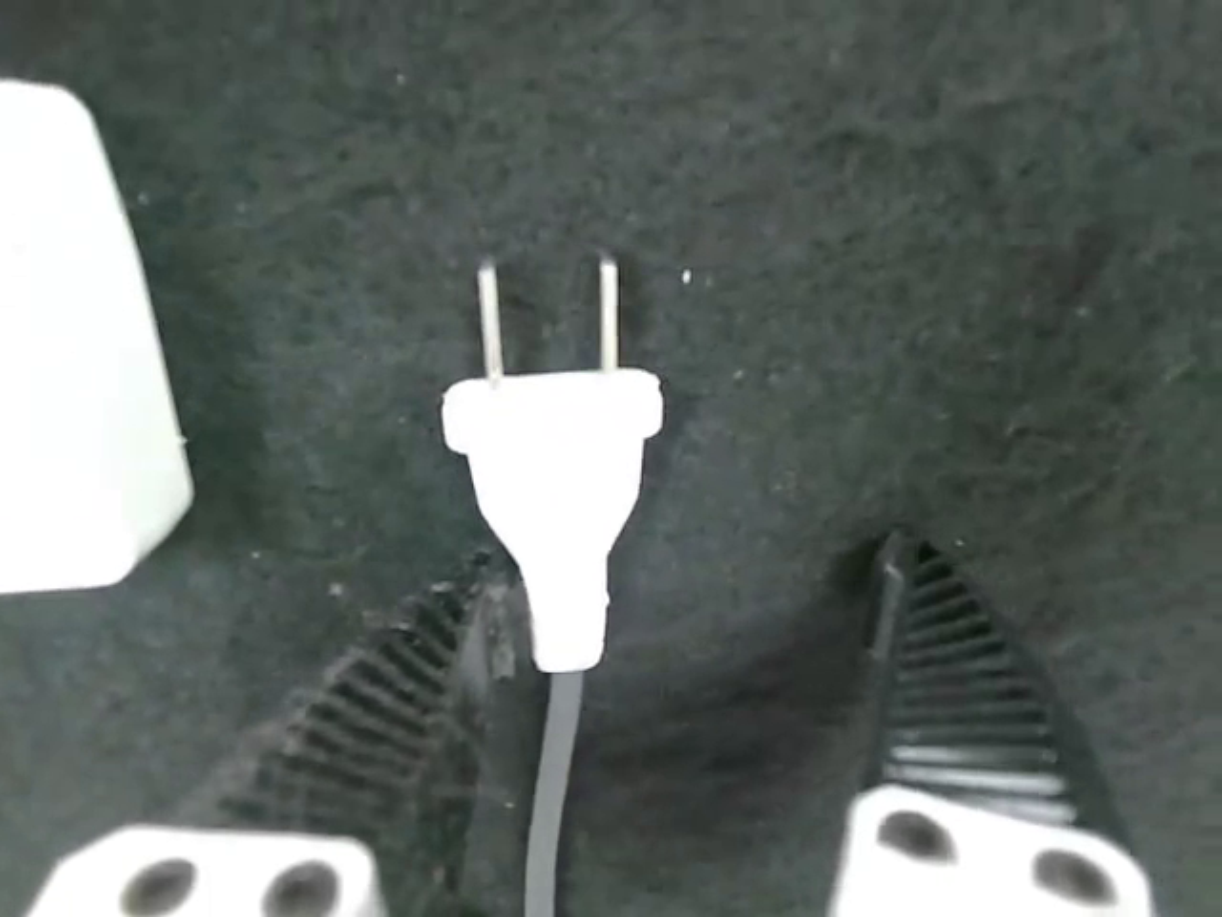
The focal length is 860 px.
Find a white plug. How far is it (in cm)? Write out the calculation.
Position in the image: (554, 440)
Opposite edges: (446, 431), (640, 481)
Span in the image = sqrt((640 - 446)^2 + (481 - 431)^2) = 200 px
Actual span ≈ 2.4 cm
Distance = focal length * actual span / span in the image = 860 * 2.4 / 200 = 10.3 cm
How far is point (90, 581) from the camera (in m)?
0.09
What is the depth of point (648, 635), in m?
0.12
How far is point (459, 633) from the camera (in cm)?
10.1
